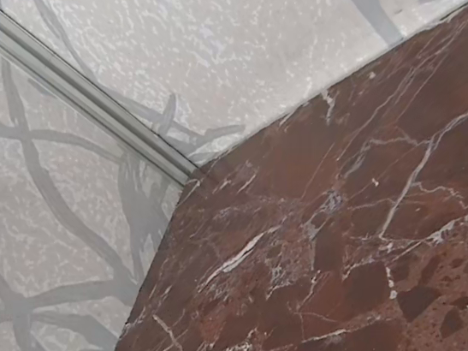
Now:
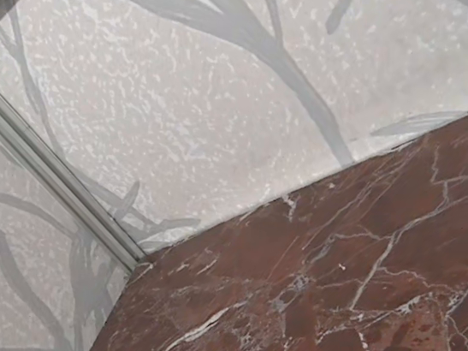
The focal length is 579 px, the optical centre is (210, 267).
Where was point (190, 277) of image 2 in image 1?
[231, 196]
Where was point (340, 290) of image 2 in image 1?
[371, 212]
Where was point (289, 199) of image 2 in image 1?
[328, 96]
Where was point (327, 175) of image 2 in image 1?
[370, 61]
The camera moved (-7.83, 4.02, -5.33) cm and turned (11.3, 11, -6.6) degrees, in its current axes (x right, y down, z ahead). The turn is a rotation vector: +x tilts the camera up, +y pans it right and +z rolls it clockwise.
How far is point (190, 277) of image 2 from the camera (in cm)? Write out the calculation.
Same point in image 1: (231, 196)
Lens distortion: small, but non-square pixels can throw off triangulation
Depth ≈ 72.4 cm
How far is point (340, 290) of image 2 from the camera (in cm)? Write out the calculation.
Same point in image 1: (371, 212)
Lens distortion: small
With the camera's turn undone = (371, 212) rotated by (-11.3, -11, 6.6) degrees = (255, 339)
Parallax in x = 255 - 340 = -85 px
Pixels from centre = 255 - 210 = 45 px
Depth = (focal length · move right - pixels from centre · move ahead) / parallax = (579 · (-7.83) - 45 · (-5.33)) / (-85) = (-4533.57 - (-239.85)) / (-85) = -4293.72 / (-85) = 50.5 cm
